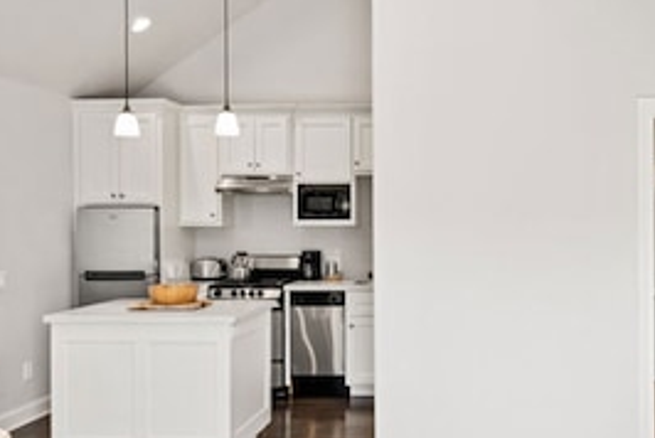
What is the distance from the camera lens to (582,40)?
4127 millimetres

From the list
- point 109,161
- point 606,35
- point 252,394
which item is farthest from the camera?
point 109,161

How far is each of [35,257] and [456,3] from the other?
147 inches

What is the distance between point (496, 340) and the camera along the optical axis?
416 cm

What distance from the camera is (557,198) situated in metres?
4.12

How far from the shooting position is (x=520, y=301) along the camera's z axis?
13.6 feet

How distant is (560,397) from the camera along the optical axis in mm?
4105

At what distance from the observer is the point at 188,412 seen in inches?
189

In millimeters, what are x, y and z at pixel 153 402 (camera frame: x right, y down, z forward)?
(-935, 1025, 4843)

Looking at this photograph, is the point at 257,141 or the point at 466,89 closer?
the point at 466,89

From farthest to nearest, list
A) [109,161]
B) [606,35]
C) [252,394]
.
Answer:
1. [109,161]
2. [252,394]
3. [606,35]

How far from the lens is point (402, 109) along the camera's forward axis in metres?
4.25

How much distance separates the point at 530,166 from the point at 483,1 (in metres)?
0.87

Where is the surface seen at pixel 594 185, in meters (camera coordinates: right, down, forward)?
(1.36, -0.17, 4.09)

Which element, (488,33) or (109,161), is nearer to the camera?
(488,33)

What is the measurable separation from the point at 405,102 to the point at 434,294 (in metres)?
0.99

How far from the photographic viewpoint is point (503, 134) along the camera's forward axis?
4175mm

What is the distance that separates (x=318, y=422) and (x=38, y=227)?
246 cm

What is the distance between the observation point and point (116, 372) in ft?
16.1

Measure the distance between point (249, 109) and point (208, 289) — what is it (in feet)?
5.05

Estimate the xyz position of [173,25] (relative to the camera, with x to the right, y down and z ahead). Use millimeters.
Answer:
(-1131, -1475, 6732)

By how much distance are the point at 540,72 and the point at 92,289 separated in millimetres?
4140
